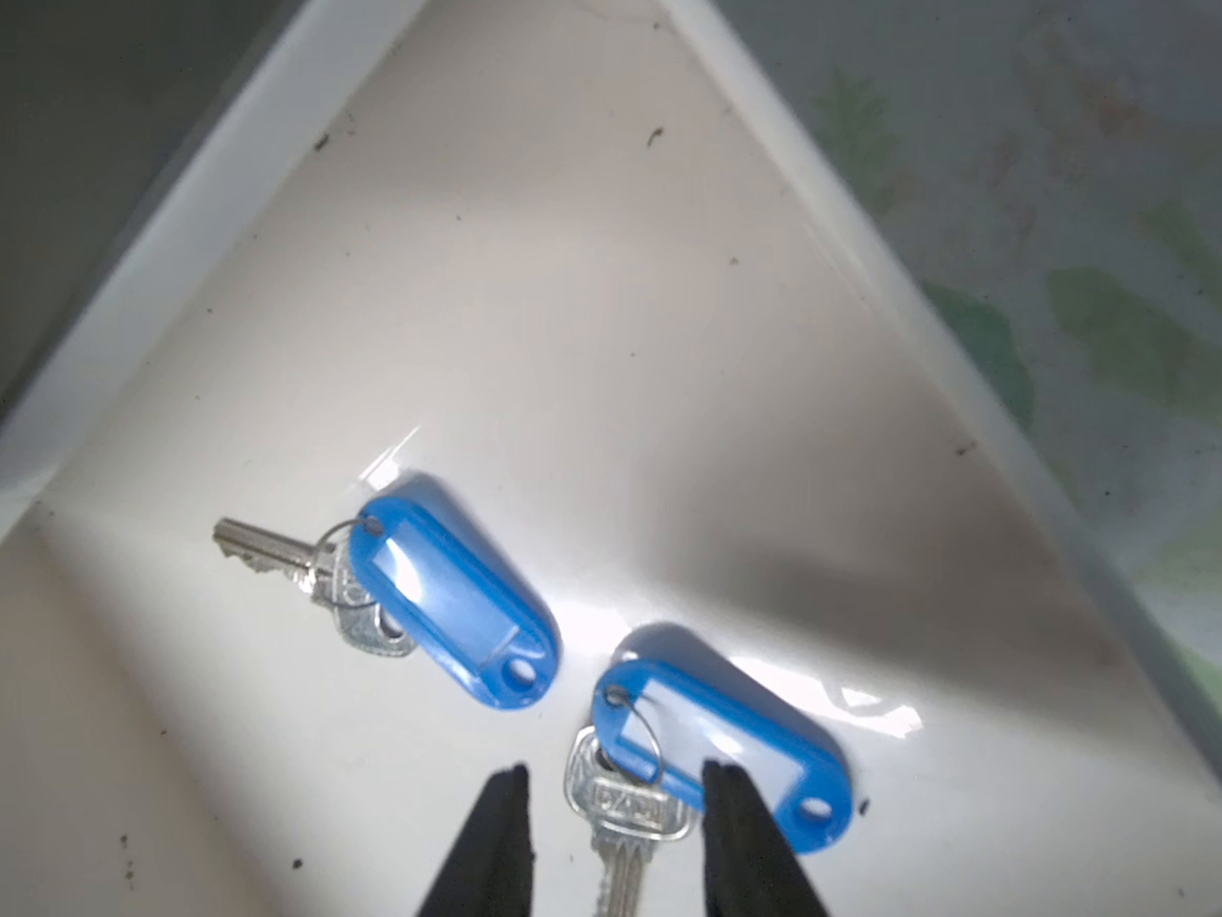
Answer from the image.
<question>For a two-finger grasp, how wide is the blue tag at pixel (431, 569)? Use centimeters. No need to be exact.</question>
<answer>2</answer>
